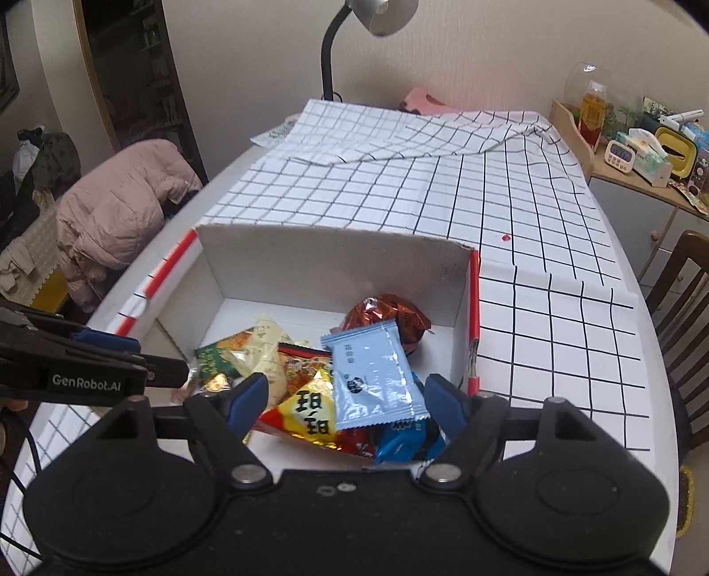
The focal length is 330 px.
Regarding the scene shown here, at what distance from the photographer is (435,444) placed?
0.734 ft

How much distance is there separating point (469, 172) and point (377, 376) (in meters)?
0.507

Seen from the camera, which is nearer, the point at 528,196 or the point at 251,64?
the point at 528,196

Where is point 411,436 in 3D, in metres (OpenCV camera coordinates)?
(0.043, 0.092, 0.211)

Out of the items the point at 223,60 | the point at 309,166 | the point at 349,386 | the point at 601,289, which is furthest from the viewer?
the point at 223,60

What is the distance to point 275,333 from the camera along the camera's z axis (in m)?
0.304

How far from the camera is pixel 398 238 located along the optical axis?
0.908ft

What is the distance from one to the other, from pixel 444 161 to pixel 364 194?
0.206 meters

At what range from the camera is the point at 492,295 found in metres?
0.364

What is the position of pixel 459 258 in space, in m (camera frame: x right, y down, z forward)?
(0.095, -0.038, 0.271)

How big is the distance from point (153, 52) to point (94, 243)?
270.7 cm

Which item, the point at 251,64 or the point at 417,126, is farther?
the point at 251,64

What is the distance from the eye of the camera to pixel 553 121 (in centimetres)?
70.5

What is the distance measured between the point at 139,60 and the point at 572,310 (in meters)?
3.857

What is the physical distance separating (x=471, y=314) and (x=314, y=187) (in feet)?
1.394

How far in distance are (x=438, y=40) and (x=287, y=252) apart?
831mm

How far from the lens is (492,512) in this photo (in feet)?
0.142

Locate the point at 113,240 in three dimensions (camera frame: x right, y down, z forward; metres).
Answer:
(-0.697, -0.183, 0.783)

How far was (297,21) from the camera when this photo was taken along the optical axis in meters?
0.710

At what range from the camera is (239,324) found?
1.200ft

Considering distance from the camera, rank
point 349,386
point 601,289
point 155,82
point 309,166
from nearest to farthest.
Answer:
point 349,386 < point 601,289 < point 309,166 < point 155,82

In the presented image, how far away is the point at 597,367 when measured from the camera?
11.15 inches

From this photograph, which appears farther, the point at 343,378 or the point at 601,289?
the point at 601,289
